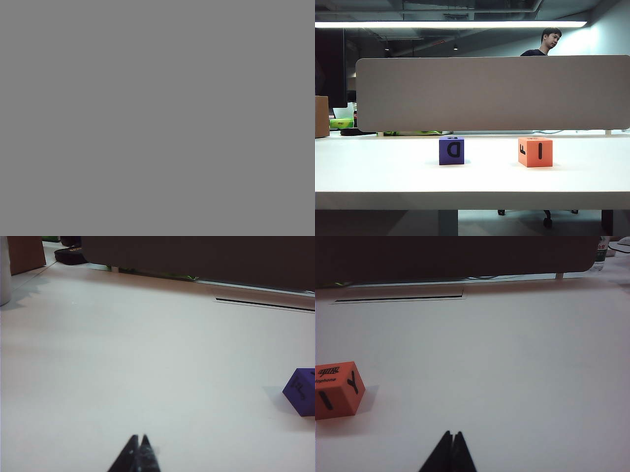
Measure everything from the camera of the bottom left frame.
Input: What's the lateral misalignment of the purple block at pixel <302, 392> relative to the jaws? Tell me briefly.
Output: 0.211 m right or so.
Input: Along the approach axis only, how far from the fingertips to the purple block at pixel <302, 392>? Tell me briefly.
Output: The purple block at pixel <302, 392> is 0.196 m ahead.
